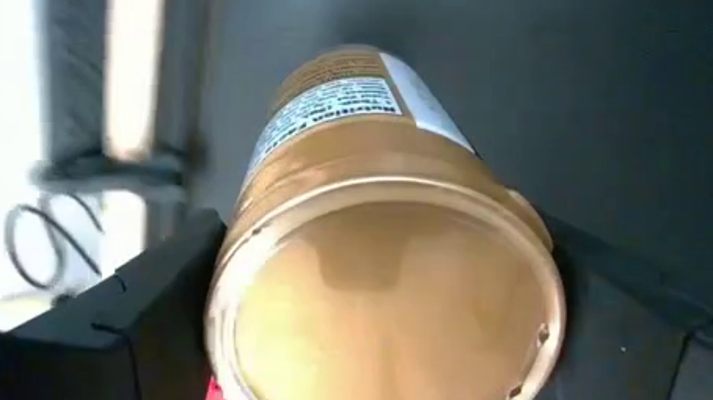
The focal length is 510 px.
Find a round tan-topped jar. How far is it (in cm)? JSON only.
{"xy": [382, 269], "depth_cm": 7.8}
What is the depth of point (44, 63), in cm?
26.8
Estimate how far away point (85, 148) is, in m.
0.276
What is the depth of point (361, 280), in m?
0.078
